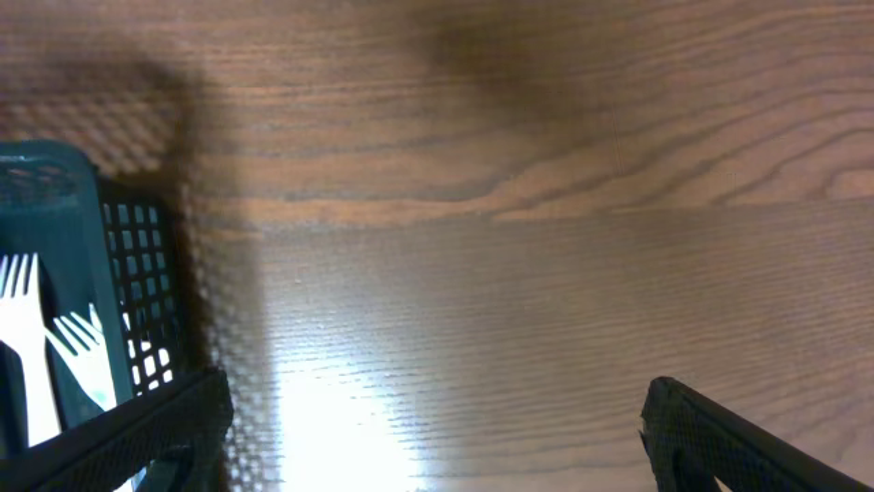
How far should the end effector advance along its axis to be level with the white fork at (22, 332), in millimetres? 130 millimetres.
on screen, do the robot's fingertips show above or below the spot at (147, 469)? Above.
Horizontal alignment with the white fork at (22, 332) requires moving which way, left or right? Left.
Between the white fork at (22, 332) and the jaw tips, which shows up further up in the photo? The white fork at (22, 332).
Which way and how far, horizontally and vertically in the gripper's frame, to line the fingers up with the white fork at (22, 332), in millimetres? Left: 231 millimetres, then down: 76 millimetres.
